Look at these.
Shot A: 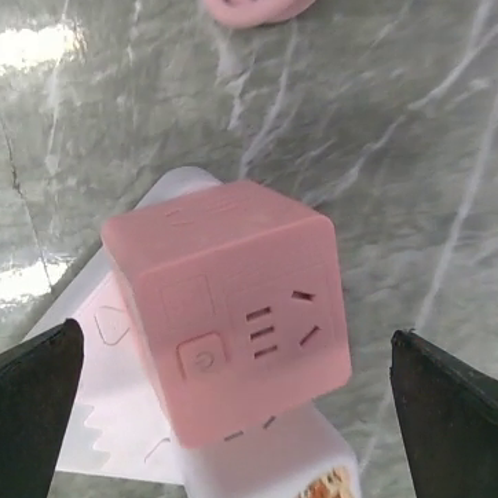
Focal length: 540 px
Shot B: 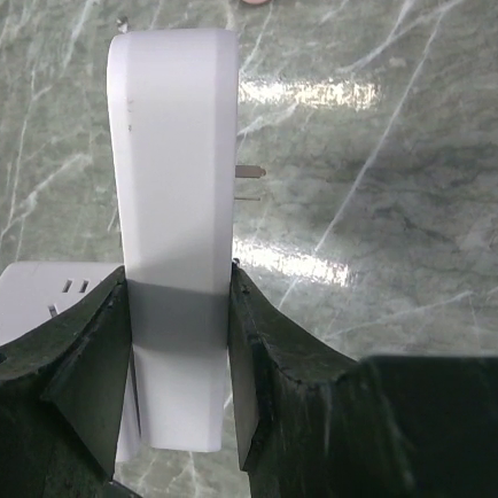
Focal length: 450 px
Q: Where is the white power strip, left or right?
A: Left
